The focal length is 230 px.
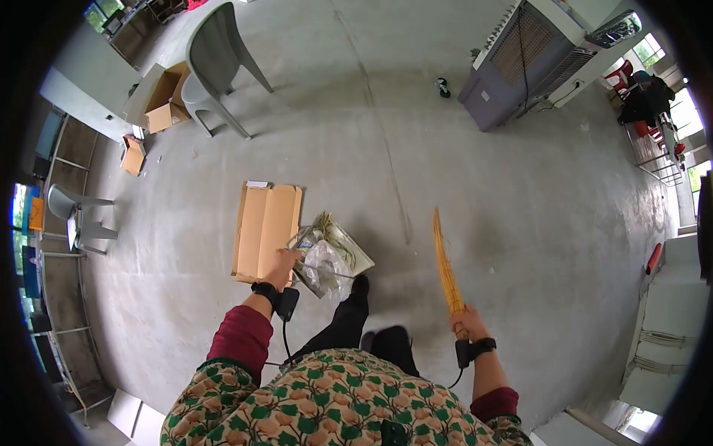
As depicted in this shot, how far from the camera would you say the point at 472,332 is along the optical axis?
0.455 meters

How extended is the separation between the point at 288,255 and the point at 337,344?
0.311 m

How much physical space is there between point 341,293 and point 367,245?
0.373 metres

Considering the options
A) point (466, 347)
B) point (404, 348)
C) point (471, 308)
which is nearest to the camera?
point (466, 347)

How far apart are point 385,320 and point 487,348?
0.825 meters

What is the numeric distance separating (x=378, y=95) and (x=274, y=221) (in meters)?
1.008

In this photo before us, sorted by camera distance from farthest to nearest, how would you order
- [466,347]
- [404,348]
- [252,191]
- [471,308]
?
[252,191], [404,348], [471,308], [466,347]

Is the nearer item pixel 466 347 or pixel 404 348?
pixel 466 347

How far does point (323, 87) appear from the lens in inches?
52.06

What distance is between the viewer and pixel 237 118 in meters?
1.281

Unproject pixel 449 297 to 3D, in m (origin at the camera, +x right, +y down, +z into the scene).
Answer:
(0.272, 0.217, 0.614)

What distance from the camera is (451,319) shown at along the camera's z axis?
0.542 meters

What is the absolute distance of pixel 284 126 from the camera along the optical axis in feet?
4.230

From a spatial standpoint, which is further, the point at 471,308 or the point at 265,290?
the point at 471,308

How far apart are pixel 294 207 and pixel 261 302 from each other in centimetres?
87.6

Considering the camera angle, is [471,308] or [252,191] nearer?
[471,308]

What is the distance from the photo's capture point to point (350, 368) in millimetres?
242

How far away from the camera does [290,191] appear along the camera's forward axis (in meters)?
1.235

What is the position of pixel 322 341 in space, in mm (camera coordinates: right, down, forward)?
(-98, 328, 577)

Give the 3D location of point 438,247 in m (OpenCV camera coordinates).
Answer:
(0.321, 0.096, 0.863)

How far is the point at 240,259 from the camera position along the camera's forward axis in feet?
3.985

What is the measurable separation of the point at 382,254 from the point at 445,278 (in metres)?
0.538

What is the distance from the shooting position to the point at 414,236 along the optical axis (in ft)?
4.019
